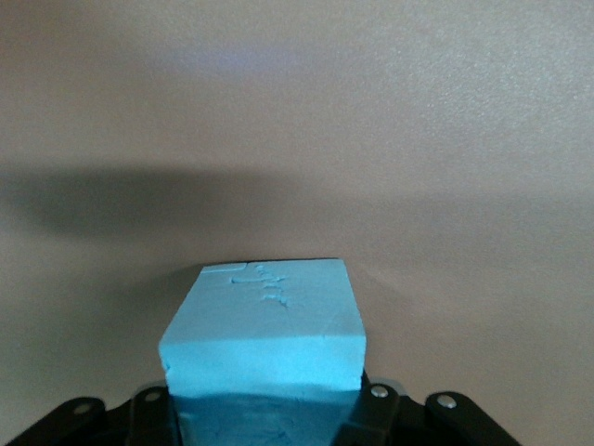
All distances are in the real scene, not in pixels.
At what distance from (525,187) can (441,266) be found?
49mm

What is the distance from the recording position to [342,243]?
16.5cm

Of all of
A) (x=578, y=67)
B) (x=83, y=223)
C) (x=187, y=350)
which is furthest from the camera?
(x=83, y=223)

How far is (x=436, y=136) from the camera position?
0.151m

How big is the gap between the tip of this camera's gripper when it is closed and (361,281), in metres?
0.052

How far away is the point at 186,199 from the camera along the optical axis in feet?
0.542

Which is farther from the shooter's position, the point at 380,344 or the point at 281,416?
the point at 380,344

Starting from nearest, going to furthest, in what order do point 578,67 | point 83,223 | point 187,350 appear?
point 187,350 → point 578,67 → point 83,223

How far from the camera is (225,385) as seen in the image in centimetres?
10.6

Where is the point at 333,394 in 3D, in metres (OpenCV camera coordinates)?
(0.010, 0.051, 0.108)

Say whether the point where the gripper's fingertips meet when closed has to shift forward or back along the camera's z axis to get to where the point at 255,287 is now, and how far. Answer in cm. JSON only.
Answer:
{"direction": "back", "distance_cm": 3.0}

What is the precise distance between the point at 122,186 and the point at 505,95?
0.171 metres

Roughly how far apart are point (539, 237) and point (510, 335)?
4.9cm

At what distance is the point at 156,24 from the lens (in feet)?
0.485

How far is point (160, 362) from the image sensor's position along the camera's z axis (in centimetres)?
18.7

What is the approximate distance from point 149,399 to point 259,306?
1.71 inches

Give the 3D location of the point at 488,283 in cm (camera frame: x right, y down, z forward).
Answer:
(8.7, 2.7, 16.4)

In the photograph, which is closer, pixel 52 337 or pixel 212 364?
pixel 212 364

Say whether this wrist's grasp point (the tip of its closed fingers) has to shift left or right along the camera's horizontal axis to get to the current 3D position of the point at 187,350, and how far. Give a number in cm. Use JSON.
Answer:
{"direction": "left", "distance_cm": 2.1}

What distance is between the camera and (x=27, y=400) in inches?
7.89

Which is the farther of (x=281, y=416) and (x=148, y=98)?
(x=148, y=98)

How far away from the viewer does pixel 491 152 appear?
5.93 inches

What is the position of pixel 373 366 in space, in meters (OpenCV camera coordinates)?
(0.037, 0.071, 0.179)

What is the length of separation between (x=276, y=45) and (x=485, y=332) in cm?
16.1

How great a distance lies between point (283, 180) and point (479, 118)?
86mm

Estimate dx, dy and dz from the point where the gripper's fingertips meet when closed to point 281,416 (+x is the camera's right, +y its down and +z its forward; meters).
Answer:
(0.005, -0.001, -0.054)

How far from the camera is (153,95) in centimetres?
15.5
